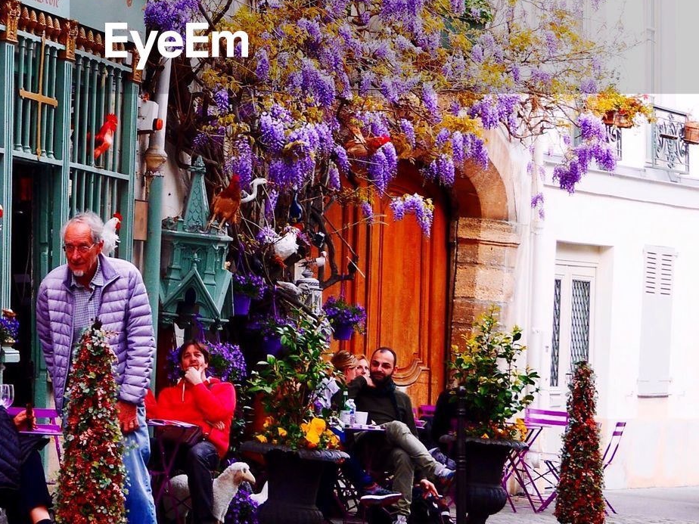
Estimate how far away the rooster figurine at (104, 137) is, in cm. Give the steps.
Endpoints: (110, 112), (99, 158)
Actual span ≈ 30.1 cm
Apparent span = √((110 − 99)² + (158 − 112)²) = 47 px
Focal length ≈ 1960 px
Distance from the camera = focal length × actual span ÷ apparent span = 1960 × 30.1 ÷ 47 = 1255.2 cm
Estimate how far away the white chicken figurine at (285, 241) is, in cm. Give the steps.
Endpoints: (300, 229), (276, 258)
Actual span ≈ 26.9 cm
Apparent span = √((300 − 276)² + (258 − 229)²) = 38 px
Distance from the camera = focal length × actual span ÷ apparent span = 1960 × 26.9 ÷ 38 = 1387.5 cm
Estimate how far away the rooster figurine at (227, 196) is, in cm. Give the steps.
Endpoints: (232, 175), (225, 224)
Actual span ≈ 33.9 cm
Apparent span = √((232 − 225)² + (224 − 175)²) = 49 px
Distance from the camera = focal length × actual span ÷ apparent span = 1960 × 33.9 ÷ 49 = 1356.0 cm
